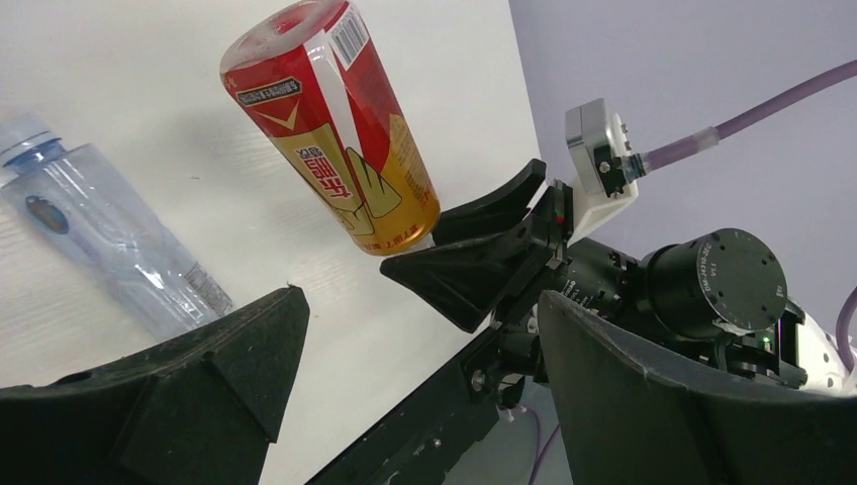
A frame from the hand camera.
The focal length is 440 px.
[request] From the camera's angle, does the red-and-gold labelled bottle located at (335, 132) head right if it's pushed at the blue cap located at (27, 142)?
[reply] no
[request] To drag the blue cap located at (27, 142) away from the red-and-gold labelled bottle located at (335, 132), should I pull it leftward in the picture?
[reply] yes
